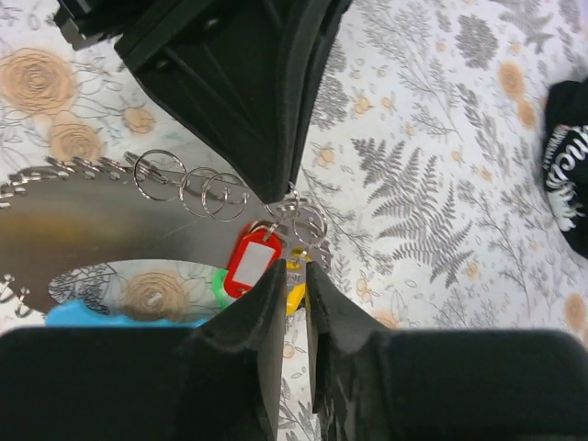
<question>So which is further, pixel x=147, y=169 or pixel x=405, y=50? Reply in plain English.</question>
<answer>Probably pixel x=405, y=50.</answer>
<question>How far off is pixel x=332, y=186 from whoever took this picture? Reply in plain English.</question>
<answer>Roughly 0.28 m.</answer>
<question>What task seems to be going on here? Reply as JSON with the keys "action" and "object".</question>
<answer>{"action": "gripping or handling", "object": "metal rings with colourful tags"}</answer>
<question>Compute the depth of pixel x=413, y=177 in camera coordinates. Reply in plain English.</question>
<answer>0.31 m, roughly.</answer>
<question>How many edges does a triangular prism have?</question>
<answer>Nine edges</answer>
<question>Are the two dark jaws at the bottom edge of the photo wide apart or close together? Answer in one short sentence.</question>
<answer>They are close together, with only a narrow gap between their tips.</answer>
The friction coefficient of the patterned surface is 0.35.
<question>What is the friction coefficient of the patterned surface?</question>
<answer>0.35</answer>
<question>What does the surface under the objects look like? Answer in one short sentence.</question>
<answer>It is a pale surface printed with flowers, leaves and ferns.</answer>
<question>Is the grey lanyard strap at pixel x=92, y=220 nearer to the point the photo was taken from than pixel x=558, y=164?</question>
<answer>Yes</answer>
